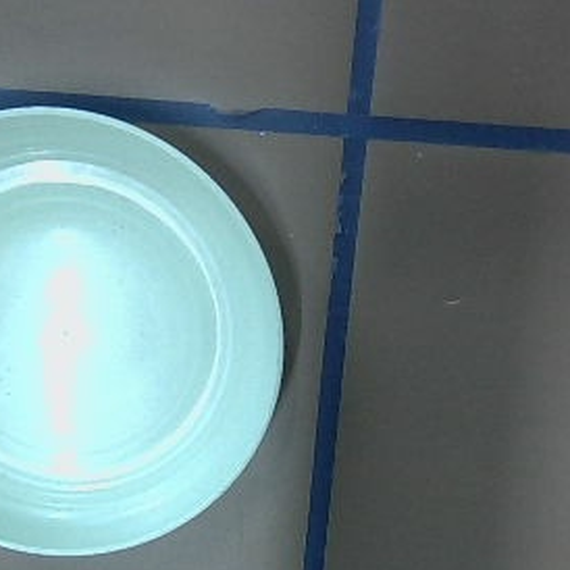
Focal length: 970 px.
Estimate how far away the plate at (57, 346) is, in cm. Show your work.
True span ≈ 19.4 cm
Edge pixels: (55, 109), (55, 554)
Apparent span = 554 - 109 = 445 px
Depth = focal length × true span / apparent span = 970 × 19.4 / 445 = 42.3 cm
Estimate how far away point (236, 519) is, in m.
0.461
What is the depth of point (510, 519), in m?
0.458
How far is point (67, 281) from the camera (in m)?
0.426
